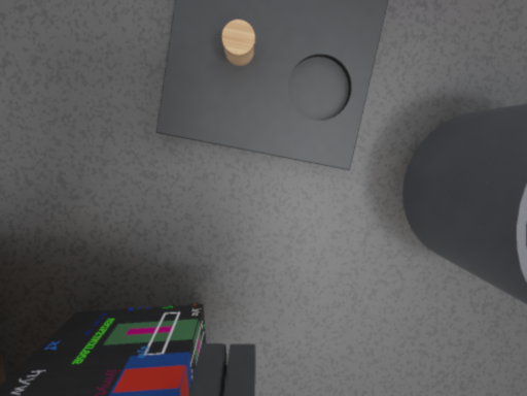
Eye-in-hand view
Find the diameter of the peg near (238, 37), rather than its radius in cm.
approximately 1.4 centimeters
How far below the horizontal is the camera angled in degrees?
approximately 81°
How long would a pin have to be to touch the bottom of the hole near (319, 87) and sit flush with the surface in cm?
approximately 0.5 centimeters
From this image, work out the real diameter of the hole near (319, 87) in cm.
approximately 3.1 centimeters
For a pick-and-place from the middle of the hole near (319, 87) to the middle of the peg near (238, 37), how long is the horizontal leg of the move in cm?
approximately 4.2 centimeters
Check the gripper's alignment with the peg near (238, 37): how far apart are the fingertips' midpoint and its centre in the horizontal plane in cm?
approximately 12.3 centimeters
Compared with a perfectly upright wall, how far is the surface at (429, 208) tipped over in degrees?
approximately 0°
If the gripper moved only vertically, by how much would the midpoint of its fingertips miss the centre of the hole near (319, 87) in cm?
approximately 11.5 centimeters
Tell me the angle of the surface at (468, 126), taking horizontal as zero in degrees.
approximately 90°
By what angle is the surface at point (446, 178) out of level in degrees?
approximately 90°
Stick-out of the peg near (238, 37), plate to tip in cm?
approximately 1.9 centimeters
